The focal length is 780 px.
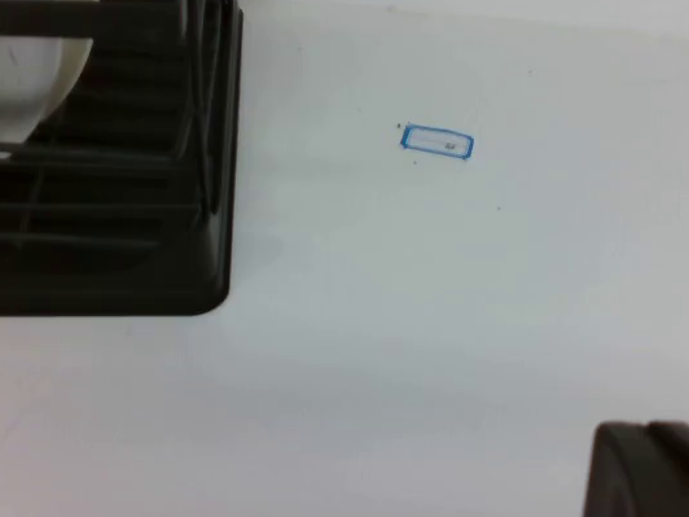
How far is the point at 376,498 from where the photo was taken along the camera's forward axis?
27.1 cm

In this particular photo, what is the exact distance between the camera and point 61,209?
31.4cm

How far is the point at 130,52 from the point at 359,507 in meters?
0.282

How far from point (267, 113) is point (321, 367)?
18.1 centimetres

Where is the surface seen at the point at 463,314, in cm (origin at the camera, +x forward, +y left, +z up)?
(34.0, -5.1, -2.4)

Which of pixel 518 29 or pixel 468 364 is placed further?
pixel 518 29

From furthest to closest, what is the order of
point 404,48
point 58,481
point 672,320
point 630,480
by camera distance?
point 404,48 > point 672,320 > point 58,481 > point 630,480

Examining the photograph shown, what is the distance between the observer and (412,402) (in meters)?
0.303

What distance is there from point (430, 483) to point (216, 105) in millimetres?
215

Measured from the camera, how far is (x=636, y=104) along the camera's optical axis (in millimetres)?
486

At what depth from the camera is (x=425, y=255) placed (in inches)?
14.41

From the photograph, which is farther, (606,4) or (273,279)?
(606,4)

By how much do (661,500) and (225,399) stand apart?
0.220 m

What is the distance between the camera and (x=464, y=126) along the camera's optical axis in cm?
44.9

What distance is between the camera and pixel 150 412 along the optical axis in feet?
0.942

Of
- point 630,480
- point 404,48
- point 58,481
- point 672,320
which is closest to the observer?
point 630,480

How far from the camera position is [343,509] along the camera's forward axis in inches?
10.50

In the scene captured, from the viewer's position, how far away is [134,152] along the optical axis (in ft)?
1.216

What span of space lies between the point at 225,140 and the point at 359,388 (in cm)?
15.0

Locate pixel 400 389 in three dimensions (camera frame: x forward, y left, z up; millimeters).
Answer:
(307, -22, -51)

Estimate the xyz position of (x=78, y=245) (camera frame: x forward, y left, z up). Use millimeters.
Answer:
(307, 104, 5)

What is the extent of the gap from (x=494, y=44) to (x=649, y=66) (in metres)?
0.102

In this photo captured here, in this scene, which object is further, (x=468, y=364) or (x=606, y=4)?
(x=606, y=4)
